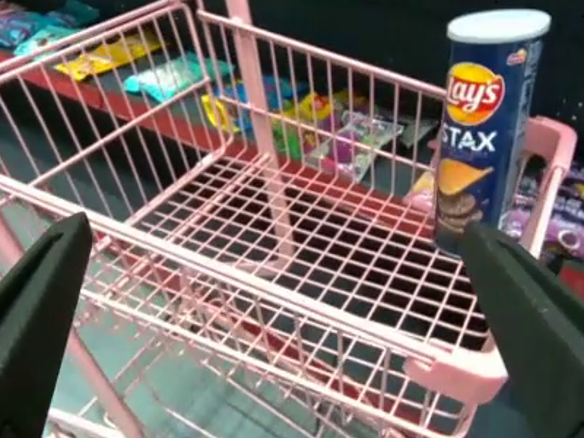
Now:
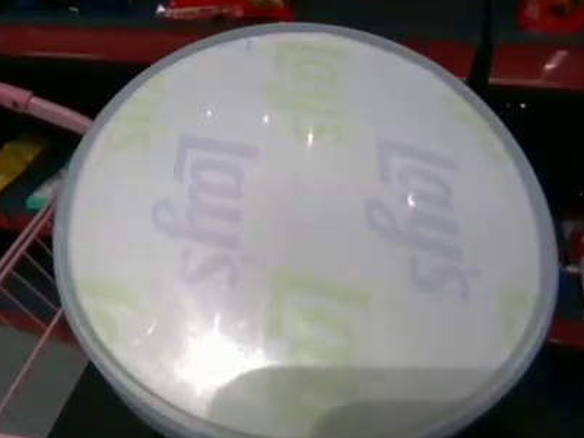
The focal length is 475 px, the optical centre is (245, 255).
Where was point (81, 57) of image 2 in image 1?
out of view
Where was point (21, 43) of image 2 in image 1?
out of view
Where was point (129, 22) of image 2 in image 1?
out of view
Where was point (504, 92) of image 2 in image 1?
out of view
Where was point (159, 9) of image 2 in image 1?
out of view
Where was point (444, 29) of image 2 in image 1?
out of view
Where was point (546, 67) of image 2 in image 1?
out of view
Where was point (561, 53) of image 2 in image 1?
out of view
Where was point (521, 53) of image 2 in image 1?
out of view
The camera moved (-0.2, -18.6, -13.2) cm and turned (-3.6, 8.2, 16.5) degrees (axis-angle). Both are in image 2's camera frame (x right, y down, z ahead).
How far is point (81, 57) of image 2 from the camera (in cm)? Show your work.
Match in image 1: out of view, so can't triangulate
Estimated depth ≈ 64.2 cm
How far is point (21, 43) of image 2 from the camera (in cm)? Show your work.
Match in image 1: out of view, so can't triangulate
Estimated depth ≈ 66.9 cm
